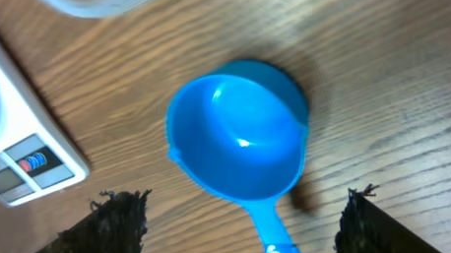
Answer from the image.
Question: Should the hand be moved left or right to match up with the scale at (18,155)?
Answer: left

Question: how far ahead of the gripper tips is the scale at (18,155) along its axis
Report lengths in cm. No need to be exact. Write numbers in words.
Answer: eighteen centimetres

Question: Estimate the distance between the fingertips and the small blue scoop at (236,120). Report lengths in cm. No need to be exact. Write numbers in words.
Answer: fourteen centimetres

